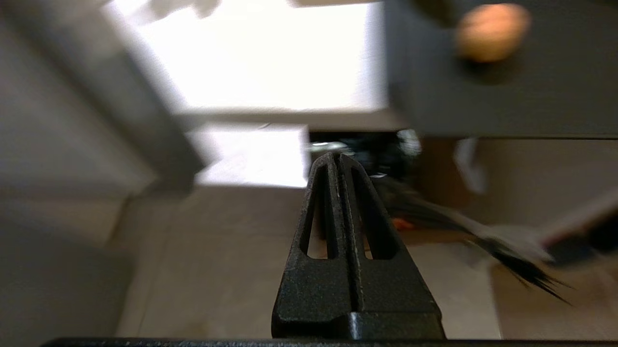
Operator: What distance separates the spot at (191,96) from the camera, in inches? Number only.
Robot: 18.5
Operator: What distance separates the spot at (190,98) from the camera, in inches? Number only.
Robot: 18.5
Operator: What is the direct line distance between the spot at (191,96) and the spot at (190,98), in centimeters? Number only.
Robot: 0.3
